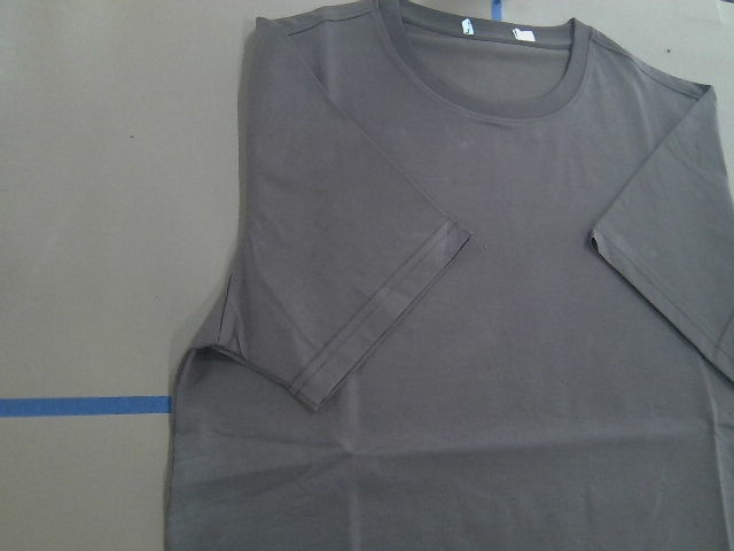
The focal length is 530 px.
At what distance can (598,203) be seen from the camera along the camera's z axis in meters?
0.44

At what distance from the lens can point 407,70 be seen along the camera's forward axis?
0.43 m

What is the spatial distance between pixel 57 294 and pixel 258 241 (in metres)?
0.12

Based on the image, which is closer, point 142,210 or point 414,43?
point 142,210

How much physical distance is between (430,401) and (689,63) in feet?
1.42

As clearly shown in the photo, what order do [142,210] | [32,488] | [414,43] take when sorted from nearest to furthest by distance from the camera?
[32,488], [142,210], [414,43]

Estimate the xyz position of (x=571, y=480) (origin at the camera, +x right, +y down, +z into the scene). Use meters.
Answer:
(0.139, 0.137, 0.363)

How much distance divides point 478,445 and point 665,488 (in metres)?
0.15

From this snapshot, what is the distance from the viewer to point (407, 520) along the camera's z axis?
33.0 centimetres

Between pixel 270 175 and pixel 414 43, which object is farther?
pixel 414 43

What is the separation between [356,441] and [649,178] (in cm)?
33.8

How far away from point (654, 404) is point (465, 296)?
165 mm

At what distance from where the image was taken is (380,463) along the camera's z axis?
33.6 cm

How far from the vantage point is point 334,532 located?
319 mm

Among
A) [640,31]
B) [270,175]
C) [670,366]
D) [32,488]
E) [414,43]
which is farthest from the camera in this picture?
[640,31]

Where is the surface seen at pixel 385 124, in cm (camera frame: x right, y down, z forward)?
(1.4, -11.9, 41.1)

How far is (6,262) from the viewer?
0.32 metres

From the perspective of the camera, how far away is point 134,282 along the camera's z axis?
33.2cm

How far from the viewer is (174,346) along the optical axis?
1.075 feet

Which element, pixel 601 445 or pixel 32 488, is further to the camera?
pixel 601 445

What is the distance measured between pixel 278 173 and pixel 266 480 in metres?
0.20

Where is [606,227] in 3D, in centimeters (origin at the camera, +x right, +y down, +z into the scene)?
(19.3, -4.1, 43.1)

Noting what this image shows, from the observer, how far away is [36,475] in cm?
29.1
